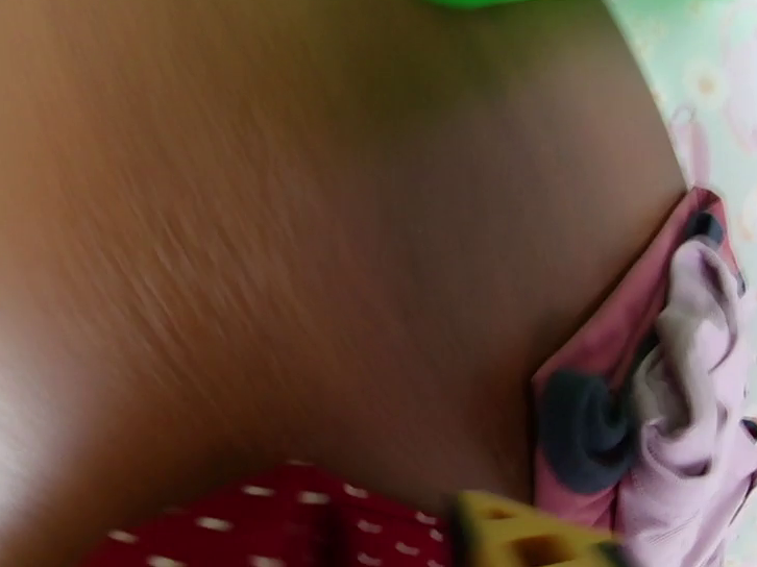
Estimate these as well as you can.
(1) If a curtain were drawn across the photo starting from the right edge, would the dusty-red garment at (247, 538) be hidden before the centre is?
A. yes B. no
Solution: B.
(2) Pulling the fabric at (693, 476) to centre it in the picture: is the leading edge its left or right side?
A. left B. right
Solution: A.
